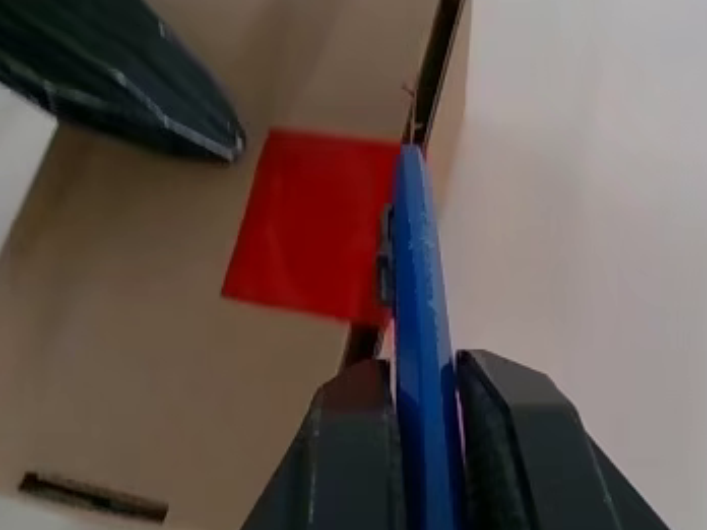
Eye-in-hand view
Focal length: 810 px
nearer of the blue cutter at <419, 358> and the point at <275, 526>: The point at <275, 526>
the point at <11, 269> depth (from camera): 17 cm
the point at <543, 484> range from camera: 6 cm
